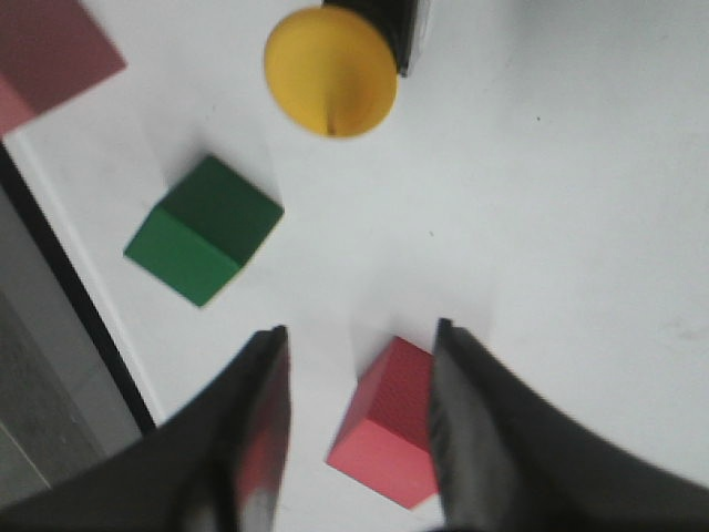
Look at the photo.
> What is the depth separation between the point at (646, 80) and the point at (687, 239), the farther of the two? Use centimetres.
3.1
> What depth would a depth sensor at the camera report for the point at (162, 447)? Use centimetres.
7.4
> Depth comparison between the point at (678, 149) and the point at (506, 405): which is farther?
point at (678, 149)
